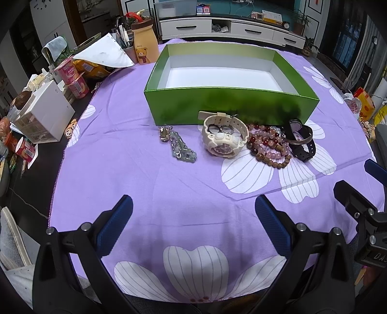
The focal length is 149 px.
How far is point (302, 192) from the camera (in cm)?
17.1
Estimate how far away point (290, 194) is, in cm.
17.3
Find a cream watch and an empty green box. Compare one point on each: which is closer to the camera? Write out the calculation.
Cream watch: pixel (223, 139), depth ≈ 17.6 cm
Empty green box: pixel (229, 104), depth ≈ 19.7 cm
Compare the depths: 17.6 < 19.7
Answer: cream watch
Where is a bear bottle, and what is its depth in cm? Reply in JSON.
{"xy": [144, 47], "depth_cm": 32.2}
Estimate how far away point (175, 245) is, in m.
0.151
